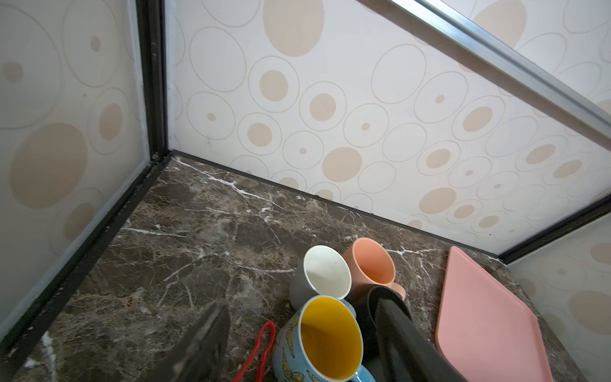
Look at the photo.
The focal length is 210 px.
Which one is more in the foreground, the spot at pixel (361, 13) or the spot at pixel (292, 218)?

The spot at pixel (361, 13)

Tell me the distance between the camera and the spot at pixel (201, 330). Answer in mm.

Approximately 74 mm

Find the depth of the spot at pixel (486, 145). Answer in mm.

Approximately 531 mm

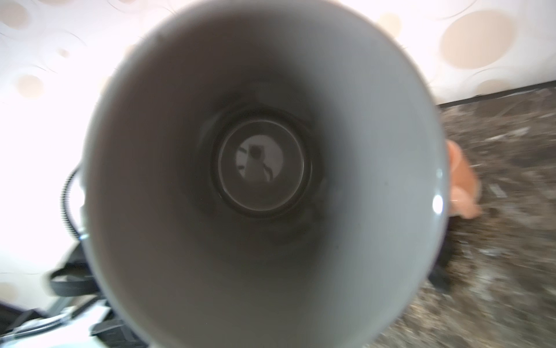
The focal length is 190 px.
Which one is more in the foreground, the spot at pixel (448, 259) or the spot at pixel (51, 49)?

The spot at pixel (448, 259)

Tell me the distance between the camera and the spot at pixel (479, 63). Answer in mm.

Approximately 382 mm

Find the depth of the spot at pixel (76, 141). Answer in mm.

Approximately 526 mm

